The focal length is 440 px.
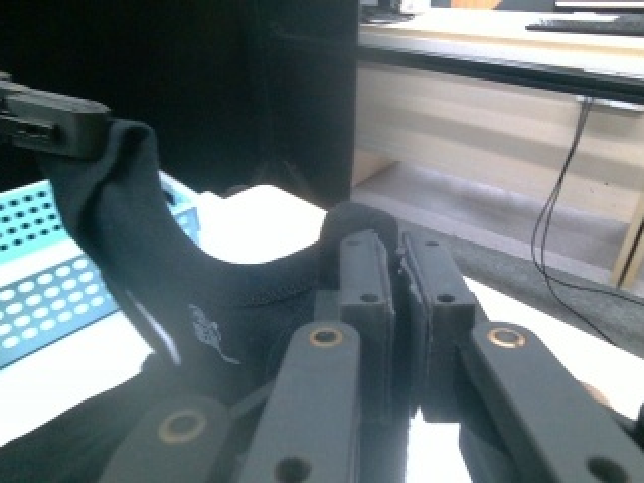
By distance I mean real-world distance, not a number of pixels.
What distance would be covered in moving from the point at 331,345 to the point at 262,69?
4.985 ft

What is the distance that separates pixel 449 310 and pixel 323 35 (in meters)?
1.342

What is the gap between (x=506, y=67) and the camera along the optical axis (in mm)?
938

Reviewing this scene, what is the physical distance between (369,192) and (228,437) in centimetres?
203.6

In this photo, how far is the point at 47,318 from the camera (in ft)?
1.368

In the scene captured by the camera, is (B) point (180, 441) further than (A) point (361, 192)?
No

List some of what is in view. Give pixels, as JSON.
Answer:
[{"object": "small white label", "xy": [198, 329]}]

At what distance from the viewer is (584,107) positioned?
1.189 m

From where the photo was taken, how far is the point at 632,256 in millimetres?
1303

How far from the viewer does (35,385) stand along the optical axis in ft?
1.291

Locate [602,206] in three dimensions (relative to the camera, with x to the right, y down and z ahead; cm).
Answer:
(86.9, -10.9, 129.1)

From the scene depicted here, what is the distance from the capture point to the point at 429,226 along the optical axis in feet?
5.824

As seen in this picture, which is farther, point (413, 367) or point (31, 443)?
point (31, 443)

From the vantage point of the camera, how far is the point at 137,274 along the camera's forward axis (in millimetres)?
212

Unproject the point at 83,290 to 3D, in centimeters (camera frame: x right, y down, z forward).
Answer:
(-22.5, 4.7, 42.9)

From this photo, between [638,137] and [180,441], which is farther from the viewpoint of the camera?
[638,137]

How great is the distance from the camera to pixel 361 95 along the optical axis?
5.598 feet

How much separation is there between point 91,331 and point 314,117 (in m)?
1.147
